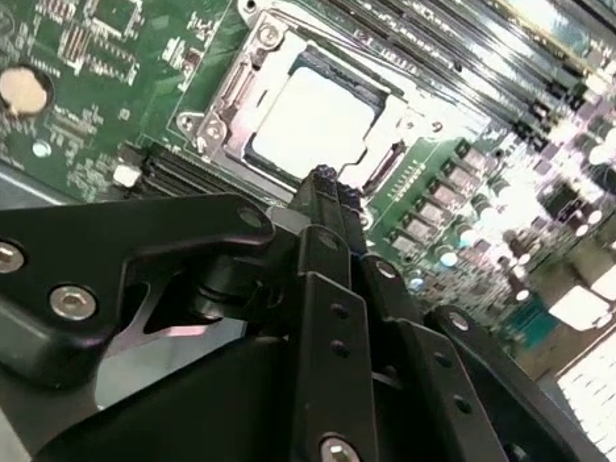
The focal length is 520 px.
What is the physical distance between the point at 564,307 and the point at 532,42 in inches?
4.67

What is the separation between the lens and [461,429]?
0.076 meters

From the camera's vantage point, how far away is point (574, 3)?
20.1cm

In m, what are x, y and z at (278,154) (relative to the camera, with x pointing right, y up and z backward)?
(-0.013, 0.033, -0.228)

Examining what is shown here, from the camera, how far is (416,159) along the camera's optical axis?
0.239m

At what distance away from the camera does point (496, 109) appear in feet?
0.739

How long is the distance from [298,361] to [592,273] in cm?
21.3

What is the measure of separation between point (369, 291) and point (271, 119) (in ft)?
0.413

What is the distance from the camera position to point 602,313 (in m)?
0.246

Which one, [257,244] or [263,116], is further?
[263,116]

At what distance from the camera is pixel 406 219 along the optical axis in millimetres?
252

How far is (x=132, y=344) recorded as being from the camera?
9.4 centimetres

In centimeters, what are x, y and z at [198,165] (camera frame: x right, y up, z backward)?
(-5.1, 3.0, -23.8)

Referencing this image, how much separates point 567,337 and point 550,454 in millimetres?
191

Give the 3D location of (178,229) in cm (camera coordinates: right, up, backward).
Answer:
(-2.4, 0.0, -9.6)

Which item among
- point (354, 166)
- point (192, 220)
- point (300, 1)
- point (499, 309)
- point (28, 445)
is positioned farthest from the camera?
point (499, 309)

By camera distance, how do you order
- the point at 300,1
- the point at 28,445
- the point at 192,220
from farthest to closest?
the point at 300,1, the point at 192,220, the point at 28,445

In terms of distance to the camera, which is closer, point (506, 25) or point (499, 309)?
point (506, 25)

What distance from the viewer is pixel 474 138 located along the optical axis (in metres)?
0.235

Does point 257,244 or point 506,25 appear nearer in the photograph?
point 257,244

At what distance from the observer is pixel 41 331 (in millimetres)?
64

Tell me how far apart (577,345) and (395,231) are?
4.07 inches
